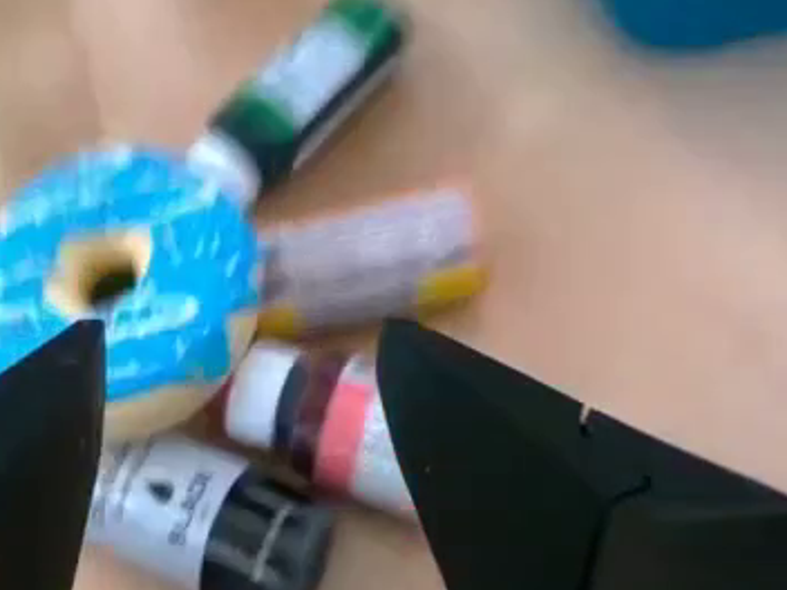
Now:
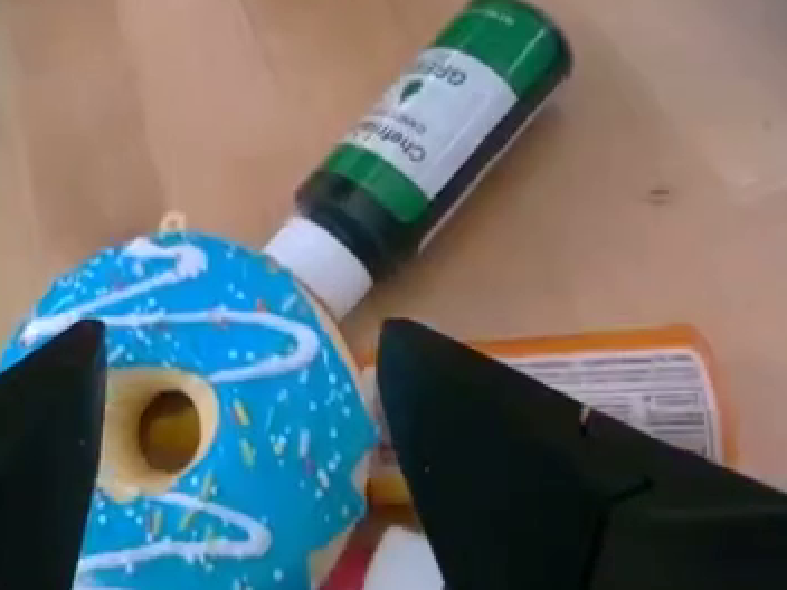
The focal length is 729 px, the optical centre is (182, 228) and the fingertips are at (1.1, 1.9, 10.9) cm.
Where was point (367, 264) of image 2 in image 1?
[259, 178]
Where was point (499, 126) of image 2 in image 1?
[353, 80]
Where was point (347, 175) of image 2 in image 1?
[244, 111]
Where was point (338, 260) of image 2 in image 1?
[238, 171]
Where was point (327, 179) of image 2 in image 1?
[231, 119]
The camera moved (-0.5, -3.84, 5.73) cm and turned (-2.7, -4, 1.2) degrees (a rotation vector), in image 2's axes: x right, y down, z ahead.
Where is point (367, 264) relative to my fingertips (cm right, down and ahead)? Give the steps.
Same point in image 1: (259, 178)
Lens distortion: small
Without the rotation = (259, 178) rotated by (2.7, 4, -1.2) degrees = (310, 141)
Shift in y = 141 − 264 = -123 px
Pixels from centre = 141 − 228 = -87 px
Depth = (focal length × move down − pixels from centre × move ahead) / shift = (729 × (-3.84) − (-87) × 5.73) / (-123) = (-2799.36 − (-498.51)) / (-123) = -2300.85 / (-123) = 18.7 cm
Right of the camera = (x − centre x) × depth / focal length = (367 − 182) × 18.7 / 729 = 4.7 cm
Down from the camera = (y − centre y) × depth / focal length = (264 − 228) × 18.7 / 729 = 0.9 cm
Offset = (right, down, depth) − fingertips = (4.7, 0.9, 18.7) − (1.1, 1.9, 10.9) = (3.6, -1.0, 7.8) cm
Would closing now pinch that exact spot? no
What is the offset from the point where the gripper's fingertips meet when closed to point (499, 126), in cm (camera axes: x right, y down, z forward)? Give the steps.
Same point in image 1: (353, 80)
Lens distortion: small
Without the rotation = (353, 80) rotated by (2.7, 4, -1.2) degrees = (406, 36)
Shift in x = 406 − 499 = -93 px
Pixels from centre = 406 − 182 = 224 px
Depth = (focal length × move right − pixels from centre × move ahead) / shift = (729 × (-0.5) − 224 × 5.73) / (-93) = (-364.5 − 1283.52) / (-93) = -1648.02 / (-93) = 17.7 cm
Right of the camera = (x − centre x) × depth / focal length = (499 − 182) × 17.7 / 729 = 7.7 cm
Down from the camera = (y − centre y) × depth / focal length = (126 − 228) × 17.7 / 729 = -2.5 cm
Offset = (right, down, depth) − fingertips = (7.7, -2.5, 17.7) − (1.1, 1.9, 10.9) = (6.6, -4.4, 6.8) cm
Would closing now pinch that exact spot? no
